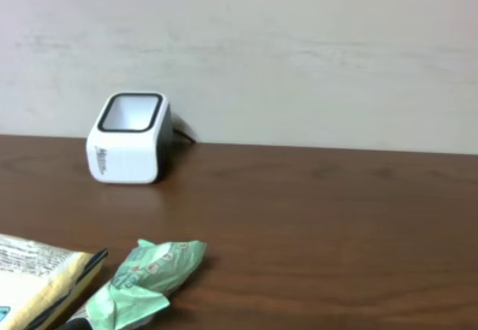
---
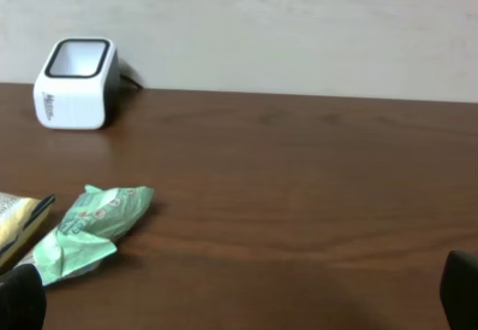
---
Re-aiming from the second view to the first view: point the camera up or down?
up
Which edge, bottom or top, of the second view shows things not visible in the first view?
bottom
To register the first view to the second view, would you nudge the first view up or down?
up
